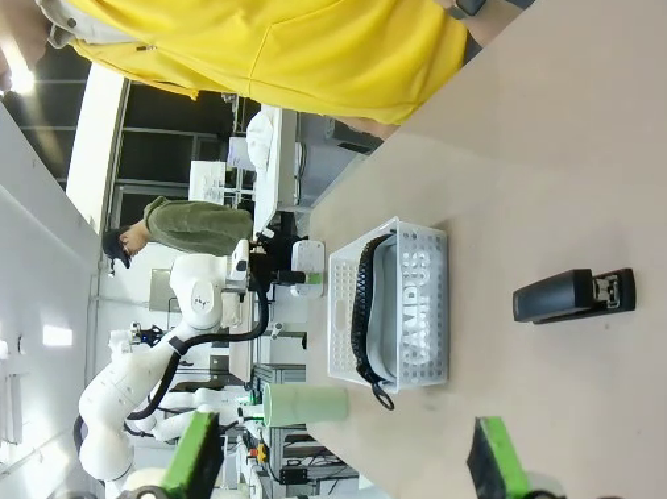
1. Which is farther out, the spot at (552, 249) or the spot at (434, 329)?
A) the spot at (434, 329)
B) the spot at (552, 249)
A)
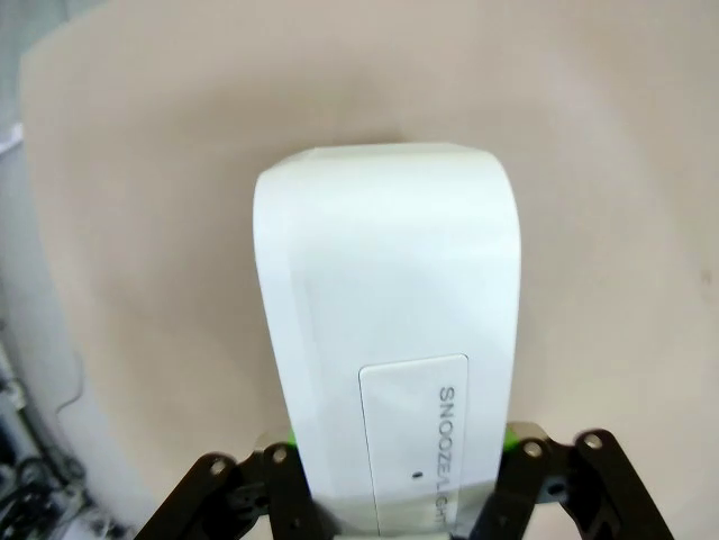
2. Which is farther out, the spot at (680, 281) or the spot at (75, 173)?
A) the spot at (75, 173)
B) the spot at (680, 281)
B)
